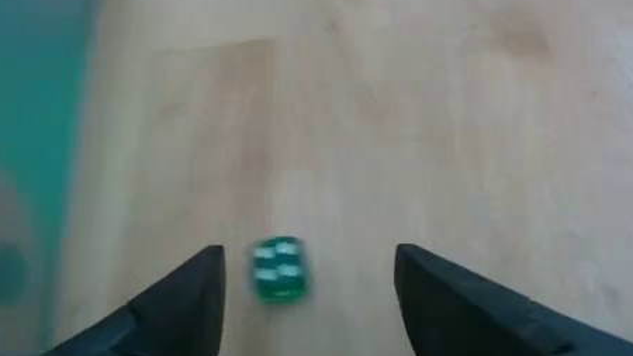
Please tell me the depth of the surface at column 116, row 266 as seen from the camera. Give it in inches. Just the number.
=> 5.0
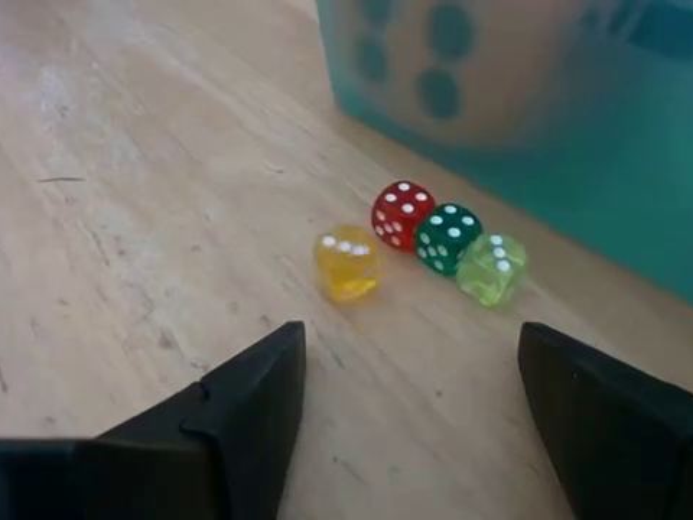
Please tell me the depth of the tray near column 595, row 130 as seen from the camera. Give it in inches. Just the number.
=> 4.3
